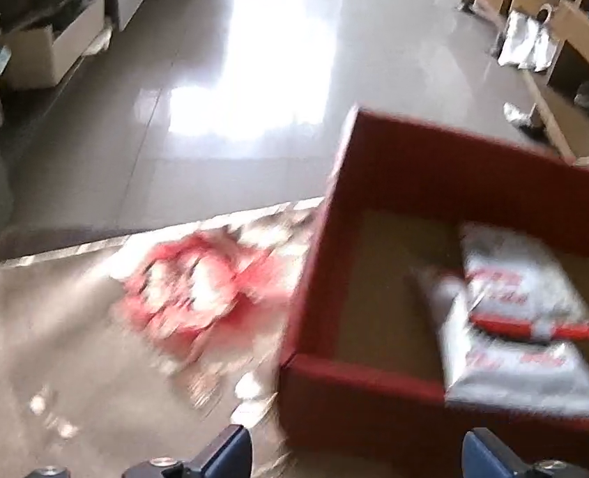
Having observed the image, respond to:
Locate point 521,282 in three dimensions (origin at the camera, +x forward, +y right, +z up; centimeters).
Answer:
(23.9, 11.2, -2.0)

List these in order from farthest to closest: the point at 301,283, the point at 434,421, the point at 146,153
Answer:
1. the point at 146,153
2. the point at 301,283
3. the point at 434,421

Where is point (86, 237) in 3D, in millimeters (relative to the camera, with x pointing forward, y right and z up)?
(345, -146, 5)

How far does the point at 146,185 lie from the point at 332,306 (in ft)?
1.91

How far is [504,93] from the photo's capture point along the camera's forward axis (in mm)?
1119

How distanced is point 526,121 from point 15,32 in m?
0.94

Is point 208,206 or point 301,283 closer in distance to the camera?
point 301,283

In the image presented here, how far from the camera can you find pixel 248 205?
0.77 meters

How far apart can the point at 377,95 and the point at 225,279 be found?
0.84 m

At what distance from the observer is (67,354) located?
0.25 meters

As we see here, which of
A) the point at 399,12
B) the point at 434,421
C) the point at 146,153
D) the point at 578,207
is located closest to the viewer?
the point at 434,421

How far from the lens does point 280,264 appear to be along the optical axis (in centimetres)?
30.3

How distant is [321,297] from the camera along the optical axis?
0.25 metres

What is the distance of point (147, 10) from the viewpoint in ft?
4.35

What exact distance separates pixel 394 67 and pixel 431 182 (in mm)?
925

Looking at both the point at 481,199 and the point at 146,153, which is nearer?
the point at 481,199

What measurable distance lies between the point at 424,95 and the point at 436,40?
1.196ft

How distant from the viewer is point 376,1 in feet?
4.94

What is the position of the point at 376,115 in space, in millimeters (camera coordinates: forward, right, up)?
(301, 47, 74)

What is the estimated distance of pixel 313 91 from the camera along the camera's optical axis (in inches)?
40.62

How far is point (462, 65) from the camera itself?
1.21 m

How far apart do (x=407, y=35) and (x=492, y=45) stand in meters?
0.26

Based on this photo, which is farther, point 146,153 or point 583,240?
point 146,153
